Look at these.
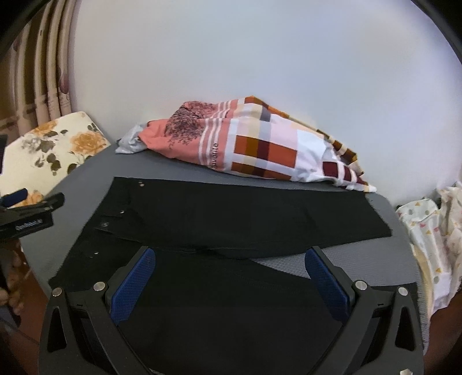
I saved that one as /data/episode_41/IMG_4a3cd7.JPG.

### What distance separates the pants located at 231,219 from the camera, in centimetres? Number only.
35.3

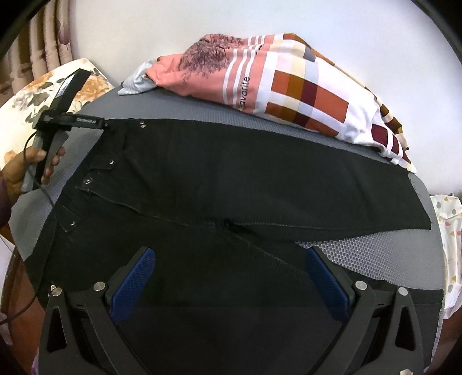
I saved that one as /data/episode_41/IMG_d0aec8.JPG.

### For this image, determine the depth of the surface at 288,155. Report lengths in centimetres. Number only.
27.2

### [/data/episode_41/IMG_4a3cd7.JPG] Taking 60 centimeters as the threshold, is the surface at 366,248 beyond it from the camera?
no

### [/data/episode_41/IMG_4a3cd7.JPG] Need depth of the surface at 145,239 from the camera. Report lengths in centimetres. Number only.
29.1

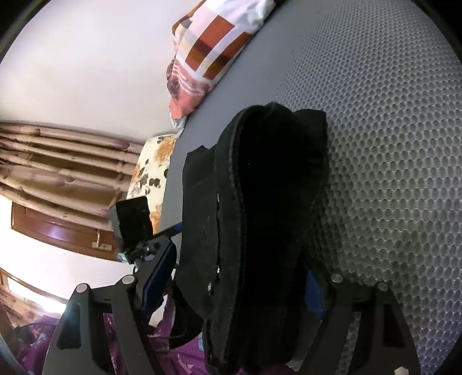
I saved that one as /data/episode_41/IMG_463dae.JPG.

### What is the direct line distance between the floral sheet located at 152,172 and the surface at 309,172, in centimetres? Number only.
98.7

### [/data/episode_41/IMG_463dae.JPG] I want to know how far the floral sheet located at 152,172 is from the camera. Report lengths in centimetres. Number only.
94.8

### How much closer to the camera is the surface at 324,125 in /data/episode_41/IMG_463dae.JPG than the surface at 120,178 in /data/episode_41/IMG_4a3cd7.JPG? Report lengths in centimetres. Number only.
30.1

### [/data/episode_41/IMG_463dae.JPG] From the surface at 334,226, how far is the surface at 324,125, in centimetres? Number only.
7.5

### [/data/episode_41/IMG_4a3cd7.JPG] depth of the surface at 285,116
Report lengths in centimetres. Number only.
52.9

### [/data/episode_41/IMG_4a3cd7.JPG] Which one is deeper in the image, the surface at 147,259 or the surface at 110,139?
surface at 110,139

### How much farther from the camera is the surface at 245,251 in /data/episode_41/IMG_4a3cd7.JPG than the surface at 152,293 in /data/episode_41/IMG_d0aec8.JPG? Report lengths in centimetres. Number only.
15.9

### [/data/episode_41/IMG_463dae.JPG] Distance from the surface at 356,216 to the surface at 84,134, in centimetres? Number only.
160.2

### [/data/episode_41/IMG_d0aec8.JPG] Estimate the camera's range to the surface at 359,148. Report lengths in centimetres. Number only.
34.2

